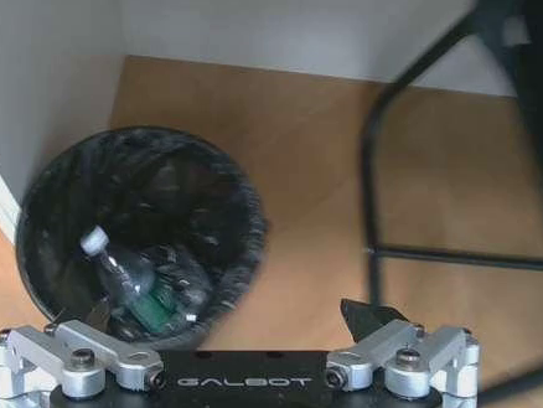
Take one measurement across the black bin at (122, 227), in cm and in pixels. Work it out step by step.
True span ≈ 25.1 cm
Edges: (23, 201), (258, 263)
Span in the image = sqrt((258 - 23)^2 + (263 - 201)^2) = 243 px
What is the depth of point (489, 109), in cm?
92.0
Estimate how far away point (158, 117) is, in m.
0.91
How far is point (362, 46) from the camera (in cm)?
88.5
